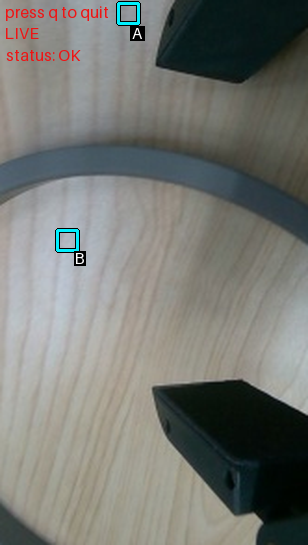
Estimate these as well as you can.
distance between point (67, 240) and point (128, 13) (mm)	69
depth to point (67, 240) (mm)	137
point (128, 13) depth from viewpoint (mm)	108
